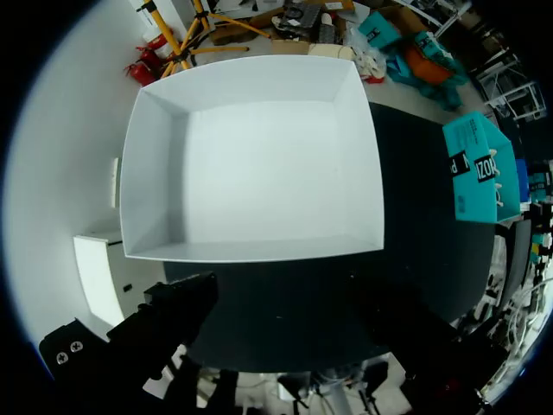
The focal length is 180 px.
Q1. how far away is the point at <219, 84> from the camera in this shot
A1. It's about 25.6 centimeters away.

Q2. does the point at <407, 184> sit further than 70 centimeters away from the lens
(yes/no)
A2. no

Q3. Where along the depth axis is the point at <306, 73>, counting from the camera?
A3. Somewhere near 24.4 centimeters.

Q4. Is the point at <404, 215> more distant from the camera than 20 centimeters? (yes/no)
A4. yes

